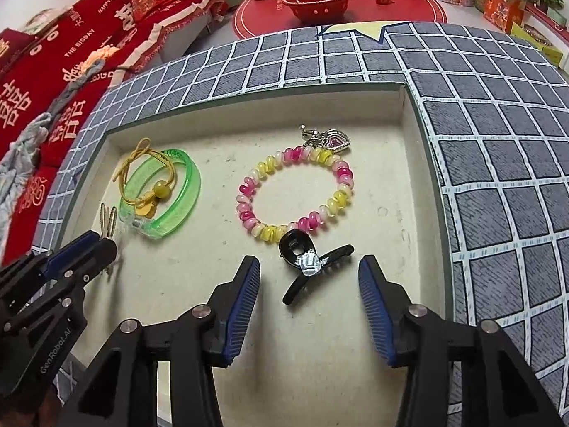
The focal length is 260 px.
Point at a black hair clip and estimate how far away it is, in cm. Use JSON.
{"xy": [311, 264], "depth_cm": 11.9}
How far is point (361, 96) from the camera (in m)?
0.157
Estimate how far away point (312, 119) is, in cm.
17.6
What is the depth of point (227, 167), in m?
0.178
